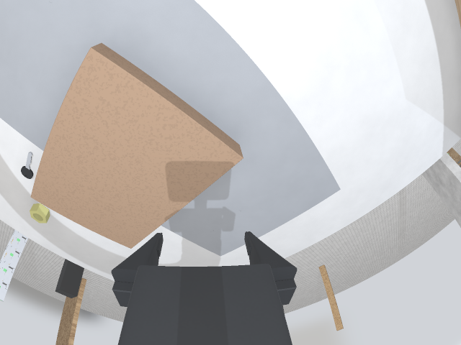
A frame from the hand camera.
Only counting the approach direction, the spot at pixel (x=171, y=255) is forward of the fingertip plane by 19.4 cm.
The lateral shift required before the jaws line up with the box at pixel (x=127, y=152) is 7.6 cm to the left.
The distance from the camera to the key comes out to 25.8 cm.
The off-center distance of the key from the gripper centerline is 25.0 cm to the left.
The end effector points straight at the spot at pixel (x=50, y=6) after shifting 14.3 cm to the left and 17.7 cm up.
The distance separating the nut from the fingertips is 31.2 cm.
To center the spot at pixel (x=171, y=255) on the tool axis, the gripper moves 5.7 cm to the left and 21.8 cm down.
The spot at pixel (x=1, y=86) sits 28.0 cm from the gripper's fingertips.
